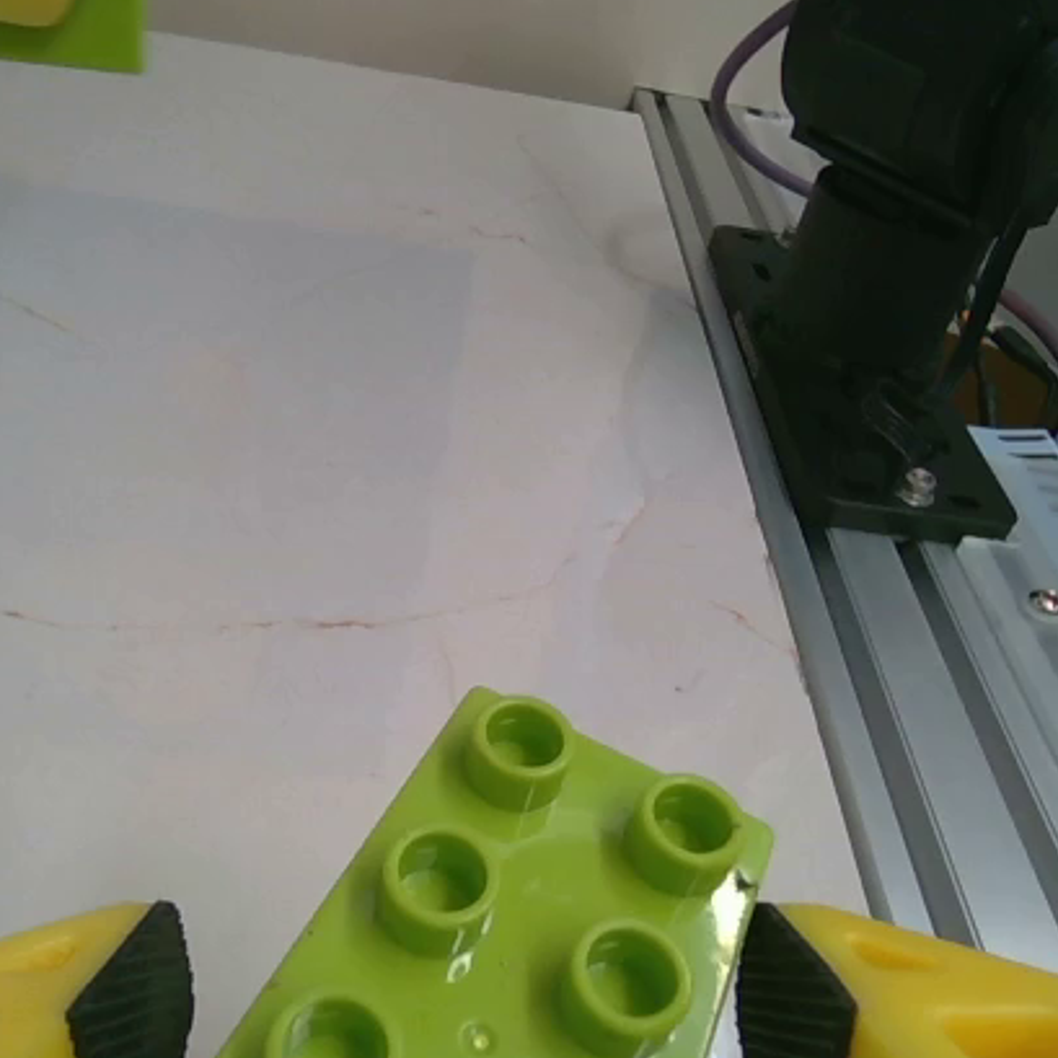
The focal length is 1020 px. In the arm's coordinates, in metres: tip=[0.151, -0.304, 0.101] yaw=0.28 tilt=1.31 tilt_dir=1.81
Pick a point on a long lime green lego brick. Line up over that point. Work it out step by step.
Long lime green lego brick: pixel (485, 1025)
Where the gripper would land: (465, 956)
Gap right in the image ≈ 0.000 m
Gap up in the image ≈ -0.012 m
Image right, in the arm's axes = (cos(yaw), sin(yaw)) = (cos(0.28), sin(0.28)) = (0.961, 0.276)
Image up, in the arm's axes = (-sin(yaw), cos(yaw)) = (-0.276, 0.961)
Move = gap right × image right + gap up × image up = 0.000 × (0.961, 0.276) + (-0.012) × (-0.276, 0.961) = (0.003, -0.012) m
Goal = tip + move = (0.151, -0.304) + (0.003, -0.012) = (0.154, -0.316) m
Length of the move = √(0.003² + (-0.012)²) = 0.012 m
Lined up already (within 0.02 m)? 0.012 < 0.02, so yes
